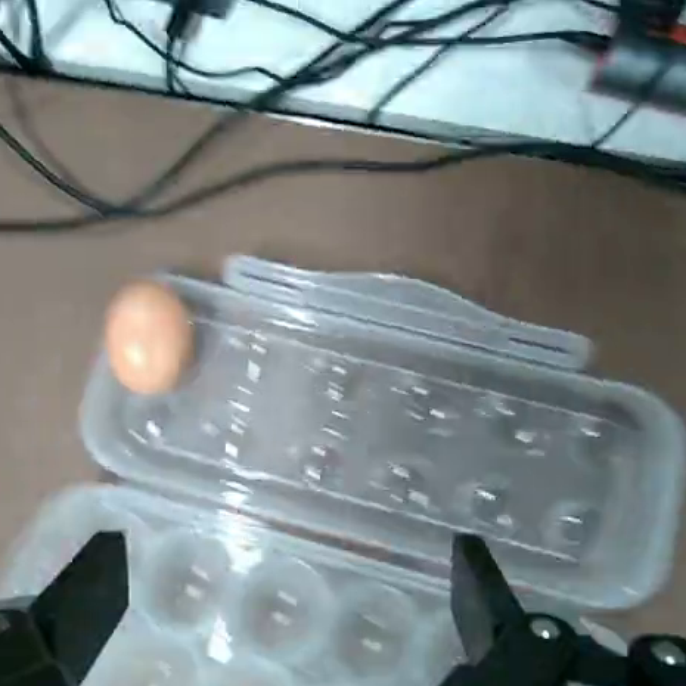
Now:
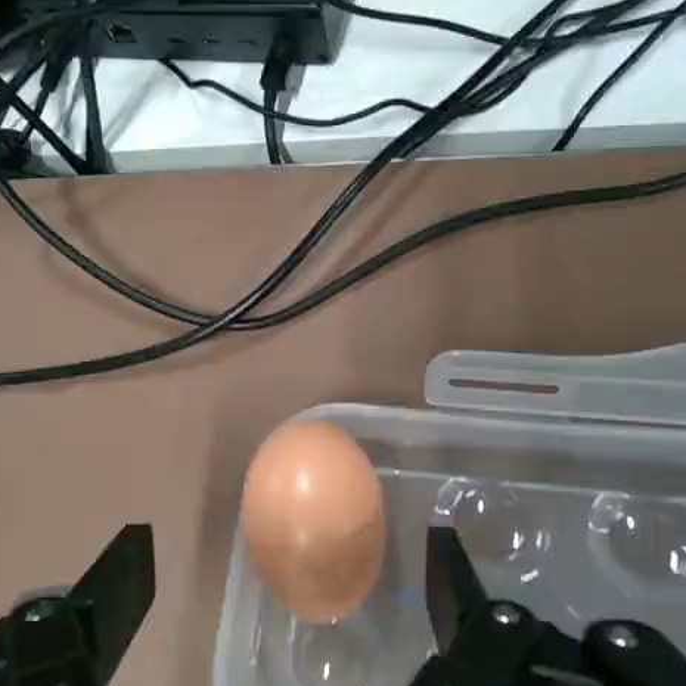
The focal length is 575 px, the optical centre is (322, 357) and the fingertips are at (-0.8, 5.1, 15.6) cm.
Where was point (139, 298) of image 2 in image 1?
[59, 184]
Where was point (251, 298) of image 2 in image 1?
[138, 197]
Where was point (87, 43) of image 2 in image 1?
out of view
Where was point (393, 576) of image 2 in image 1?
[193, 378]
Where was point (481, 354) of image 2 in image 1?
[257, 260]
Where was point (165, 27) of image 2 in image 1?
out of view
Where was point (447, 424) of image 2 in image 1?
[234, 297]
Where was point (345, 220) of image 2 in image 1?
[210, 150]
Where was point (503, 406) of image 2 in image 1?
[268, 292]
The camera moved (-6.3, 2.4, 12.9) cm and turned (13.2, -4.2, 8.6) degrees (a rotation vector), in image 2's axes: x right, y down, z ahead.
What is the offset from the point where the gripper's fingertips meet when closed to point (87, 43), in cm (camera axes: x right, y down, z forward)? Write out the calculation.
In image 1: out of view, so can't triangulate
Estimated depth ≈ 28.0 cm
Right of the camera ≈ -11.6 cm
Down from the camera ≈ -15.5 cm
From the fingertips = (right, down, depth) - fingertips = (-11.6, -15.5, 28.0) - (-0.8, 5.1, 15.6) = (-10.8, -20.6, 12.4) cm
Is that point where the fingertips would close? no
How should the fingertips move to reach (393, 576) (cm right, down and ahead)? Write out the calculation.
In image 1: (193, 378)
Lens distortion: small
Corrected for the turn = (193, 378) rotated by (-13.2, 4.2, -8.6) degrees = (247, 529)
Disparity in x = 247 - 393 = -146 px
Pixels from centre = 247 - 322 = -75 px
Depth = (focal length · move right - pixels from centre · move ahead) / disparity = (575 · (-6.3) - (-75) · 12.9) / (-146) = (-3622.5 - (-967.5)) / (-146) = -2655 / (-146) = 18.2 cm
Right of the camera = (x - centre x) · depth / focal length = (393 - 322) · 18.2 / 575 = 2.2 cm
Down from the camera = (y - centre y) · depth / focal length = (576 - 357) · 18.2 / 575 = 6.9 cm
From the fingertips = (right, down, depth) - fingertips = (2.2, 6.9, 18.2) - (-0.8, 5.1, 15.6) = (3.0, 1.8, 2.6) cm
Is that point where the fingertips would close? no
